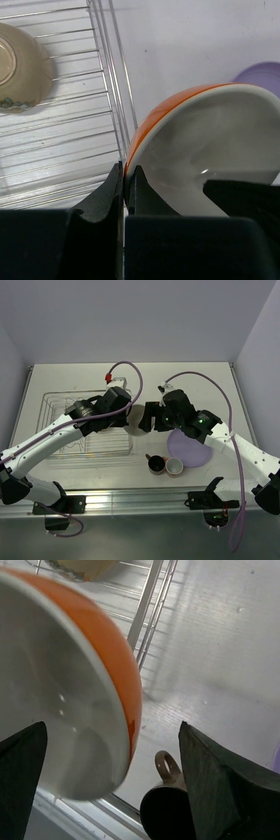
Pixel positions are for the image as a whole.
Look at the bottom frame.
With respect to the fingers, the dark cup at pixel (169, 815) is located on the right.
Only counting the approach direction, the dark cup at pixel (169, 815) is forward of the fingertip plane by 1.1 cm.
